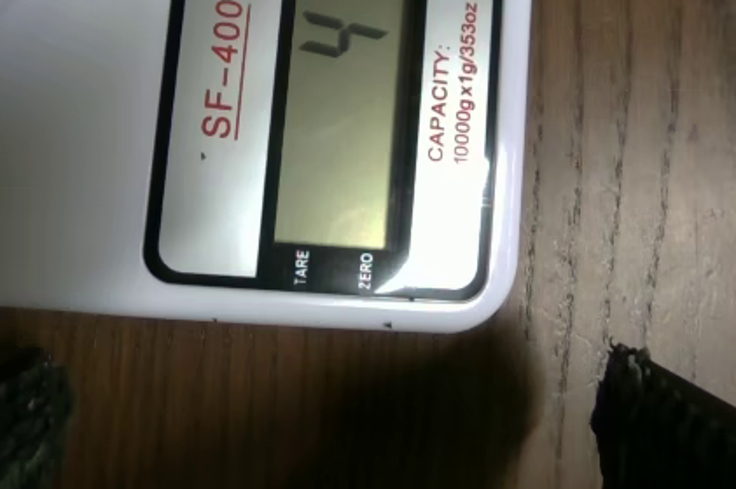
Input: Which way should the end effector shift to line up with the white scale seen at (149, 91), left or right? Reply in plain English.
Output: To center on the white scale seen at (149, 91), the arm must translate left.
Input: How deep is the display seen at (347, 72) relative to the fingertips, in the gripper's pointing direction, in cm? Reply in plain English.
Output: Along the tool axis, the display seen at (347, 72) sits beyond the tool tip by 2.4 centimeters.
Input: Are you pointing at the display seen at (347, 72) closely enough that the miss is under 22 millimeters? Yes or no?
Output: No
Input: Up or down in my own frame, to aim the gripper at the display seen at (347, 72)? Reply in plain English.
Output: For pointing at the display seen at (347, 72), the required vertical shift in the end effector's frame is up.
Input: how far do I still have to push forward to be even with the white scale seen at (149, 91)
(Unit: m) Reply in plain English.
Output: In the pointing direction, the distance still to close between the jaws and the white scale seen at (149, 91) is 0.016 meters.
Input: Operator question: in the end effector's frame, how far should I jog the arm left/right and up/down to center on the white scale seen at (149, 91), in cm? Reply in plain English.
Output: The in-plane displacement from the gripper axis to the white scale seen at (149, 91) amounts to 2.9 centimeters to the left and 4.6 centimeters up.
